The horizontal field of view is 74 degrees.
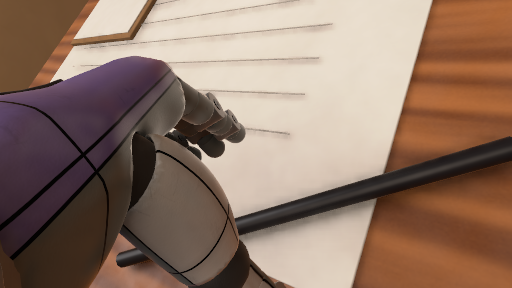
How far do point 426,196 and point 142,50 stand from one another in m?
0.488

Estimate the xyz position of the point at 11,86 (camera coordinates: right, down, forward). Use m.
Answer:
(-1.084, -0.255, 1.499)

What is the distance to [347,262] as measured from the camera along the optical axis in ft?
0.798

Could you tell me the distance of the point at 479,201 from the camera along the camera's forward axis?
0.223m

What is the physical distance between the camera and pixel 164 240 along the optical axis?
9.0 centimetres

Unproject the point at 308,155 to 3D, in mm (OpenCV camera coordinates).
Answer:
(47, 10, 302)

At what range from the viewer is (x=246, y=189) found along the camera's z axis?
319mm

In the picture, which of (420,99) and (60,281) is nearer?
(60,281)

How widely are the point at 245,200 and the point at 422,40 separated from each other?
21.5 cm

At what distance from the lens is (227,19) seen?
476mm

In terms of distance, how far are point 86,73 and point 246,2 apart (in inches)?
16.29

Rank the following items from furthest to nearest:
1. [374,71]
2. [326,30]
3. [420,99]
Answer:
[326,30] > [374,71] > [420,99]

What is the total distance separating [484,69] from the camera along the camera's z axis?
0.860 ft

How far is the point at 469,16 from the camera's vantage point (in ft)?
0.952

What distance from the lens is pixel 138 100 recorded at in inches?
3.80

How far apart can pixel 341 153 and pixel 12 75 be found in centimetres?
169.8

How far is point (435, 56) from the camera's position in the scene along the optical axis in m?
0.289

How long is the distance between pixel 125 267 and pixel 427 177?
0.302 m

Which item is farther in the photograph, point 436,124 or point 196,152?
point 436,124

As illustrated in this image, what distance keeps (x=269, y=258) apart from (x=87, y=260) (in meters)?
0.225

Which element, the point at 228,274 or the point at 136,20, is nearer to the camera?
the point at 228,274

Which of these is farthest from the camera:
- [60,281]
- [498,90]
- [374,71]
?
[374,71]

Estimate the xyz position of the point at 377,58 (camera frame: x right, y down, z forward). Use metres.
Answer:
(0.113, -0.079, 0.314)
